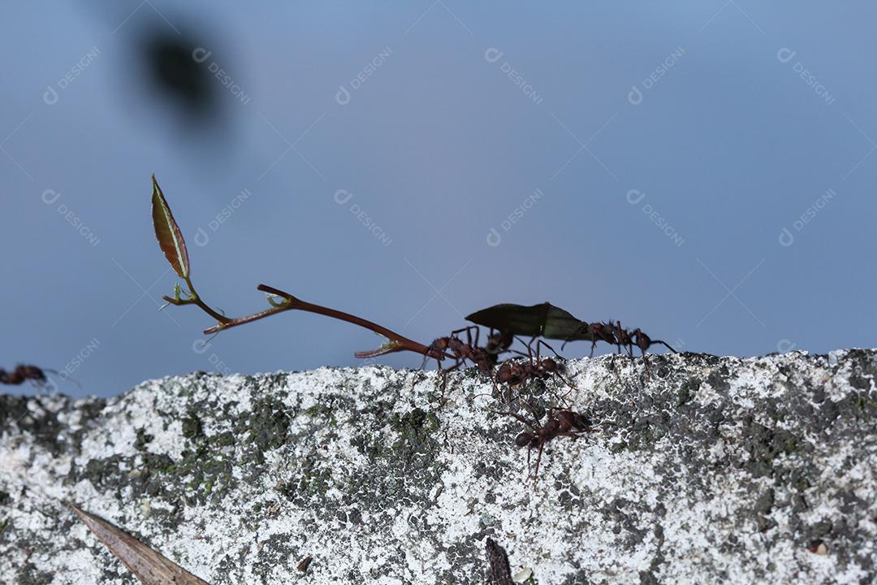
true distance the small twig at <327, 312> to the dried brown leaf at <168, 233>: 22 millimetres
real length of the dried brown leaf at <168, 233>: 14 millimetres
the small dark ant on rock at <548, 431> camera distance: 138 millimetres
